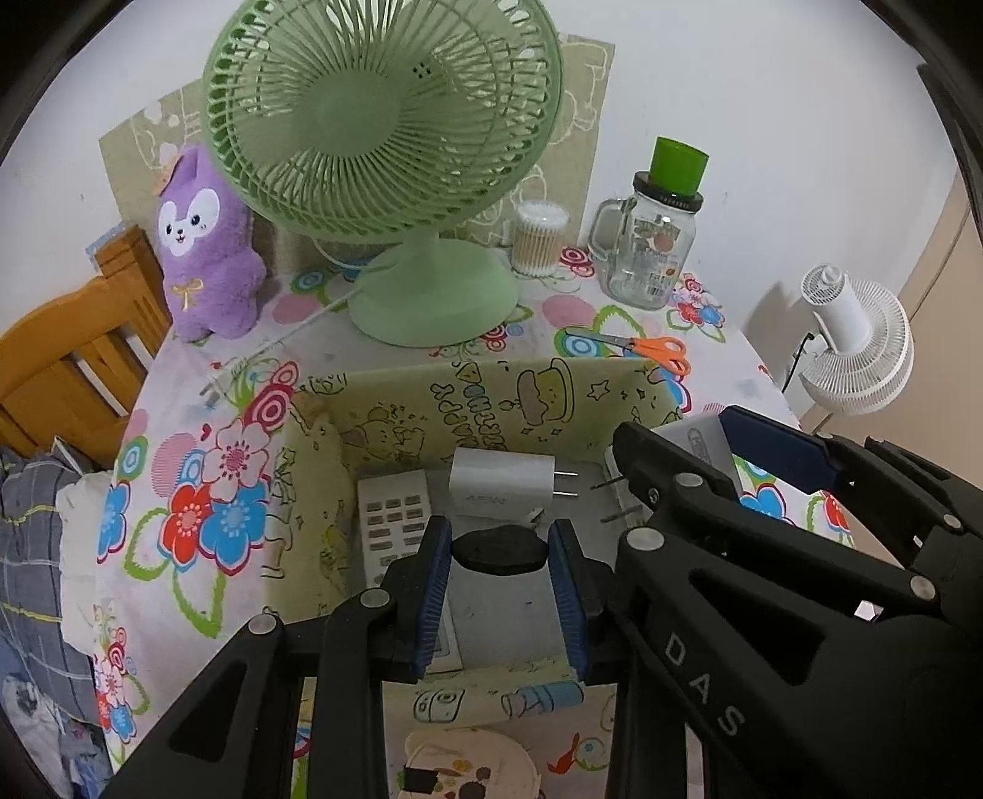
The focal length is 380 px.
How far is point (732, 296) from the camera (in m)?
0.577
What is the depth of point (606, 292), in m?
0.385
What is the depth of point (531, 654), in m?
0.188
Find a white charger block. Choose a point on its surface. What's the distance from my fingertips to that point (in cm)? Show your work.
Where the fingertips would meet: pixel (495, 528), depth ≈ 13.1 cm
White charger block: pixel (510, 487), depth ≈ 20.0 cm
Ahead = object depth - fingertip depth = 20.0 - 13.1 = 6.9 cm
Right of the fingertips ≈ 0.8 cm
Down from the fingertips ≈ -0.4 cm
Distance = √(ahead² + right² + down²) = √(6.9² + 0.8² + (-0.4)²) = 7.0 cm
